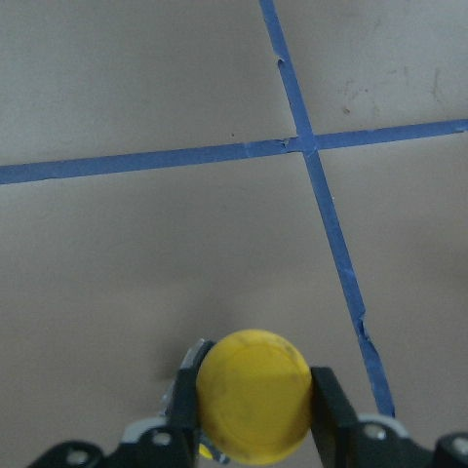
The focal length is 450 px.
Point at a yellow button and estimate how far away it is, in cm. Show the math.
Position in the image: (253, 380)
Opposite edges: (198, 397), (310, 397)
Span in the image = 310 − 198 = 112 px
True span ≈ 3.6 cm
Distance = focal length × true span / span in the image = 450 × 3.6 / 112 = 14.5 cm
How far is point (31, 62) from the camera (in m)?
0.254
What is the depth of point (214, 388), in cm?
14.3
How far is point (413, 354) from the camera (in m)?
0.248
